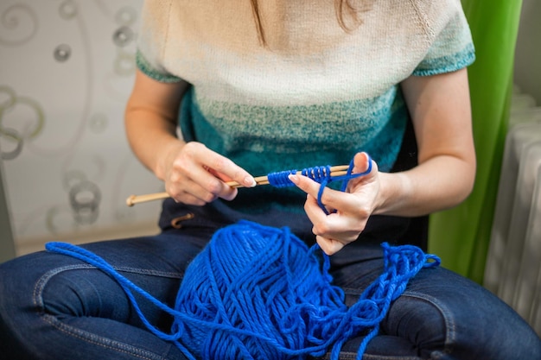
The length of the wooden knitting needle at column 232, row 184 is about 11.4 inches.
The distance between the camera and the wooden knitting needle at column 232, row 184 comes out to 46.6 inches.
